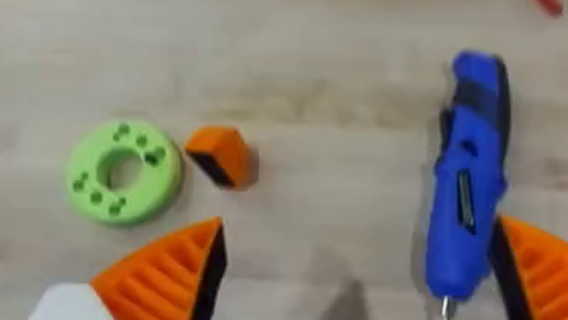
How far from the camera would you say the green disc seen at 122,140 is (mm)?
454 millimetres

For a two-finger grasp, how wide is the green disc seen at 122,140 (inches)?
3.6 inches

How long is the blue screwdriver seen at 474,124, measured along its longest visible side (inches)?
7.9 inches

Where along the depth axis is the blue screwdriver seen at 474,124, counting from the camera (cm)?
42.6 centimetres

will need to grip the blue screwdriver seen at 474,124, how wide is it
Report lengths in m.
0.050 metres

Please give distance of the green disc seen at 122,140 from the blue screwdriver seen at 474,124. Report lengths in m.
0.282 metres

